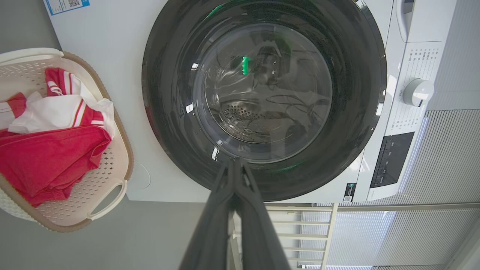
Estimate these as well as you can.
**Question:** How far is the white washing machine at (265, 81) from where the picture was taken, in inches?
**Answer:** Somewhere near 14.9 in.

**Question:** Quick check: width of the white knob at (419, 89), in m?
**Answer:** It measures about 0.047 m.

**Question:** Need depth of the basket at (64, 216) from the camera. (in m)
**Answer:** 0.311 m, roughly.

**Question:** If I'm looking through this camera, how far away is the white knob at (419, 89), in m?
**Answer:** Somewhere near 0.309 m.

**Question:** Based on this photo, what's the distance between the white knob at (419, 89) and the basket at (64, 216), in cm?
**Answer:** 67.5 cm

